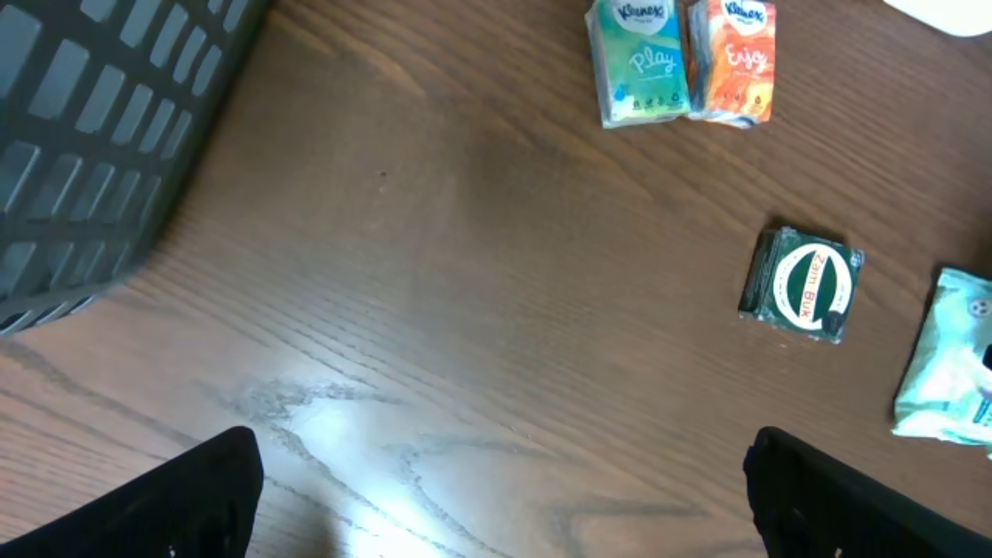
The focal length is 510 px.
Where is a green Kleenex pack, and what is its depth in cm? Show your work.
Location: (636, 37)
Edge pixels: (593, 65), (681, 53)
Apparent size = √((681 - 593)² + (65 - 53)²) = 89 px
Actual size ≈ 5.2 cm
Distance = focal length · actual size / apparent size = 510 · 5.2 / 89 = 29.8 cm
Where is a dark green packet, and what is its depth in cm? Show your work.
Location: (800, 287)
Edge pixels: (752, 268), (852, 297)
Apparent size = √((852 - 752)² + (297 - 268)²) = 104 px
Actual size ≈ 6.7 cm
Distance = focal length · actual size / apparent size = 510 · 6.7 / 104 = 32.9 cm
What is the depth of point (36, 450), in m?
0.30
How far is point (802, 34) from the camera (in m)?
0.34
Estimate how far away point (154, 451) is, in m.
0.30
